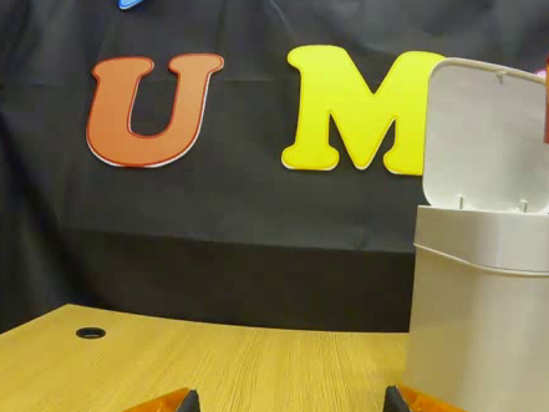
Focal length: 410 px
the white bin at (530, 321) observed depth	0.208 m
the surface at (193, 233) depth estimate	0.721 m
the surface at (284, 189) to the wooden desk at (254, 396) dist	0.419 m
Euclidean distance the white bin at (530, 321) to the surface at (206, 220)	0.593 m
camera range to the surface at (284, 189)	0.719 m
